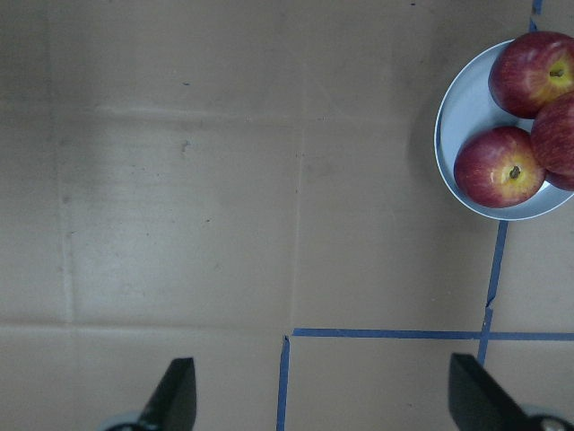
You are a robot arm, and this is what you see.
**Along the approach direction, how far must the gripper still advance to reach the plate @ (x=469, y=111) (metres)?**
around 0.284 m

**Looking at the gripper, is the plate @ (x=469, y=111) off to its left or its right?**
right

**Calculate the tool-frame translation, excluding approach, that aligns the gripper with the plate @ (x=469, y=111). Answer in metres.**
right 0.175 m; up 0.140 m

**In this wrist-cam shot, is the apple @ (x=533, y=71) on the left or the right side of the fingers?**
right

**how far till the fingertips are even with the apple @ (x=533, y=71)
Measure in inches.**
around 8.5 in

